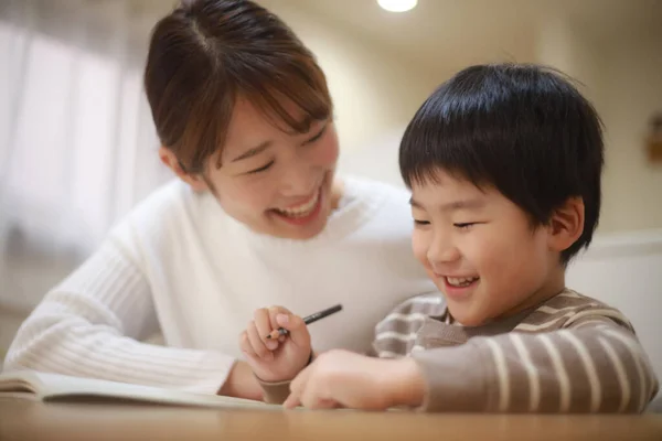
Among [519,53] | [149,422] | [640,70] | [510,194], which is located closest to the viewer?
[149,422]

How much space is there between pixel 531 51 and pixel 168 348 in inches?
45.8

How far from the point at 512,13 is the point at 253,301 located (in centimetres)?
98

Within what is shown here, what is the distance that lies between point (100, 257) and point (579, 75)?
5.24 feet

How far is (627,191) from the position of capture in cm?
221

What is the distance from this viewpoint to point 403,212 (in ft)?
3.49

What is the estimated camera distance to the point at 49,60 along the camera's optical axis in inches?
53.4

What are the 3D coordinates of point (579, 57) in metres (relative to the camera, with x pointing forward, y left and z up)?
(1.85, -0.81, 0.53)

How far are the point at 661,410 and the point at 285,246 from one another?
626 millimetres

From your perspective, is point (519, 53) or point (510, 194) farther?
point (519, 53)

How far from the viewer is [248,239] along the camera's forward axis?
106 centimetres

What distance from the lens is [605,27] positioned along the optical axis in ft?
5.81

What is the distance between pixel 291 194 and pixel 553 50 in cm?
109

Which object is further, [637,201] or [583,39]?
[637,201]

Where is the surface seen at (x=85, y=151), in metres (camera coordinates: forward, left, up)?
(1.42, 0.62, 0.17)

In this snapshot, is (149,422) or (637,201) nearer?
(149,422)

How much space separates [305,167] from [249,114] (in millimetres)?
116

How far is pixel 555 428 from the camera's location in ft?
1.20

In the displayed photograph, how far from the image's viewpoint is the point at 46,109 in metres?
1.36

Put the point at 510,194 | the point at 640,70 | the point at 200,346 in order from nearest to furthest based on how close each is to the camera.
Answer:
the point at 510,194
the point at 200,346
the point at 640,70

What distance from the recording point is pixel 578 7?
1.58 meters

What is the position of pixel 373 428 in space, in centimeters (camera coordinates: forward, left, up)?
(36, -3, -13)

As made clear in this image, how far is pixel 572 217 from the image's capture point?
2.30ft
